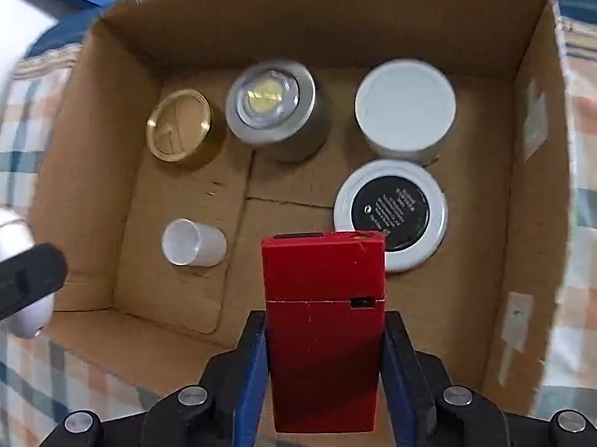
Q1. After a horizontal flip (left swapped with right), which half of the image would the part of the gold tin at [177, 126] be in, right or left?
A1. Right.

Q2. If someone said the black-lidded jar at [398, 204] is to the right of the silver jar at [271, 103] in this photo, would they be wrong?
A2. No.

